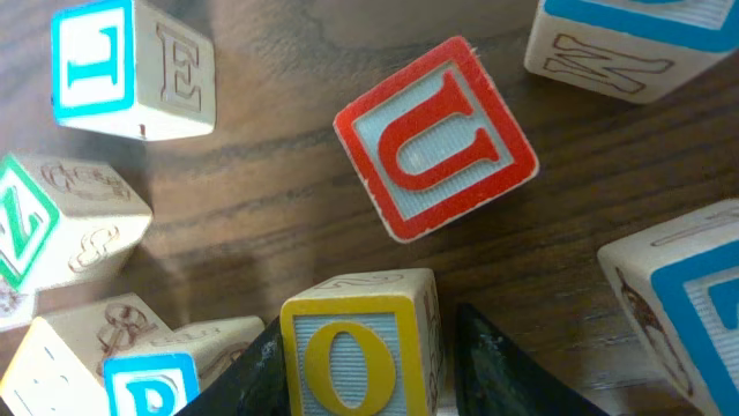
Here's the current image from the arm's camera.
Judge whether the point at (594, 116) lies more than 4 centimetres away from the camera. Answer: Yes.
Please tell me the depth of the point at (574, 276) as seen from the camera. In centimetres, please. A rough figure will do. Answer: I'd estimate 9 centimetres.
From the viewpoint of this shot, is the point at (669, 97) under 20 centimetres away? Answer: Yes.
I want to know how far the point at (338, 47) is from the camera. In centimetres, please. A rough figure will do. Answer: Roughly 11 centimetres from the viewpoint.
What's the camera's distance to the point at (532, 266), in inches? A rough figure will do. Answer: It's about 4 inches away.
